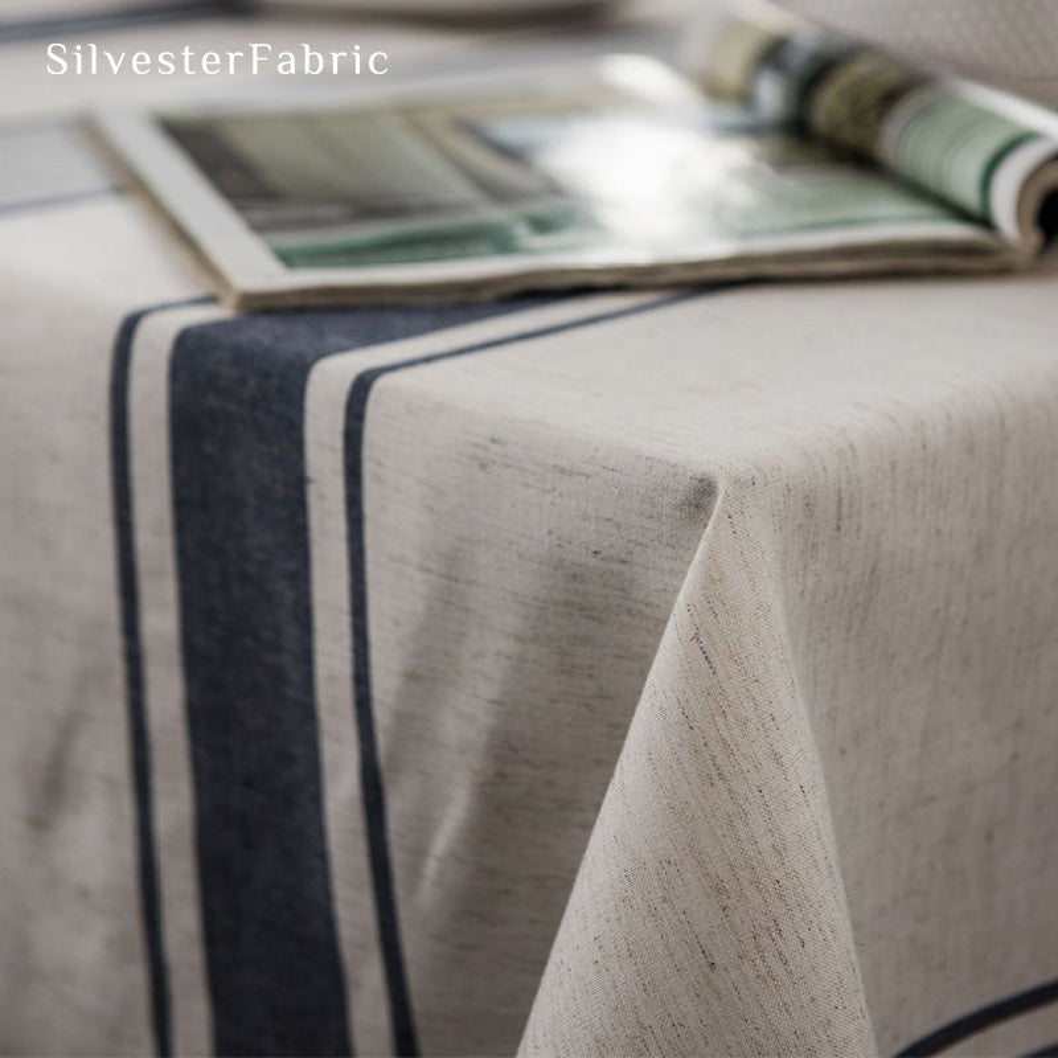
The magazine page seen at (528, 188) has a depth from the camera of 72.8 cm.
